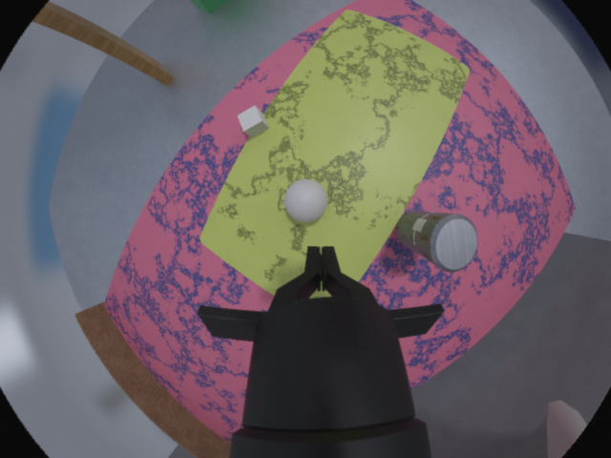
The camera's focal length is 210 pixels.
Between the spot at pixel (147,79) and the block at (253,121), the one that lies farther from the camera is the spot at pixel (147,79).
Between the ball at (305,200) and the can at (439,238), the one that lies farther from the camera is the ball.
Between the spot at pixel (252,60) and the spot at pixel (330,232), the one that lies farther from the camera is the spot at pixel (252,60).
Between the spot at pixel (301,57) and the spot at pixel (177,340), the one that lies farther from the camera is the spot at pixel (177,340).
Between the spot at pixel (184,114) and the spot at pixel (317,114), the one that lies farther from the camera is the spot at pixel (184,114).
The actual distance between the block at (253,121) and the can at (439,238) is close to 27.8 cm.
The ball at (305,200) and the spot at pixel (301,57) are 26.3 cm apart.
